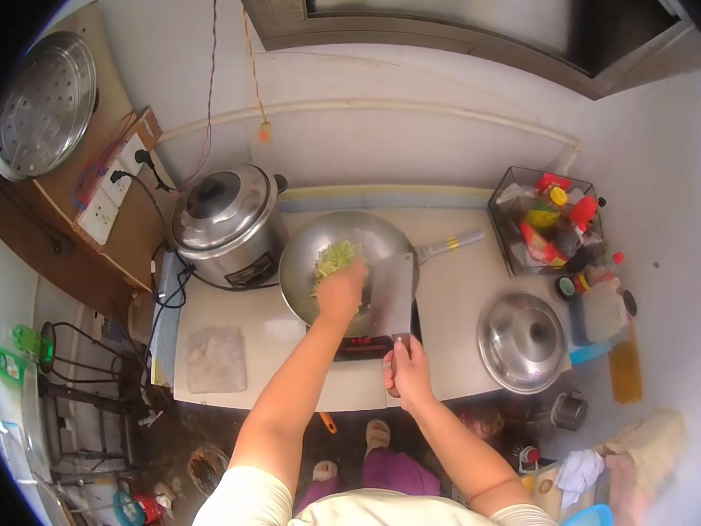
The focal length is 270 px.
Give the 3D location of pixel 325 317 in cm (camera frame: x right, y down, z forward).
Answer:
(-3.9, 8.2, 40.6)

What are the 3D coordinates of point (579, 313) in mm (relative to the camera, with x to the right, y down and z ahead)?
(691, 145, 592)

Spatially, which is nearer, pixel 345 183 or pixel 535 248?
pixel 535 248

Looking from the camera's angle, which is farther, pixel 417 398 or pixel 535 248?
pixel 535 248

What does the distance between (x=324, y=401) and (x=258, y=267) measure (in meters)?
0.40

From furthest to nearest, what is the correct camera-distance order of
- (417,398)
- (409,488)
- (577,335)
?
(577,335), (409,488), (417,398)

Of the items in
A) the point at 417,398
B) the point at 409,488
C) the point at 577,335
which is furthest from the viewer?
the point at 577,335

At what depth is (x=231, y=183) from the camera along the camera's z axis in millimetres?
542

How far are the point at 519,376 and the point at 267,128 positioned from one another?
0.92 meters

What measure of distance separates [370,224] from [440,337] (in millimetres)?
421

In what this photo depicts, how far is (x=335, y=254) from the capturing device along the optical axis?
2.263 feet

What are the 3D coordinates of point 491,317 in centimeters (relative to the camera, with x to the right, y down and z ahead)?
(40.3, 15.3, 69.0)

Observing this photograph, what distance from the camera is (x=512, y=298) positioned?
29.53 inches

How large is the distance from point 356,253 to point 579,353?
0.77 meters

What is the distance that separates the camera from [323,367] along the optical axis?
1.229 feet

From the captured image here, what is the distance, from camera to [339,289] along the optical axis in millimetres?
409

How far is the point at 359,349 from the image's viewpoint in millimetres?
618

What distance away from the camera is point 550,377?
0.57 meters

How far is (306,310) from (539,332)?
0.62m

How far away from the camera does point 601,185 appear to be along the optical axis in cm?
62.0

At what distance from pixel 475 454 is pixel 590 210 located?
0.80 metres

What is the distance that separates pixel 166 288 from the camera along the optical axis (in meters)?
0.64
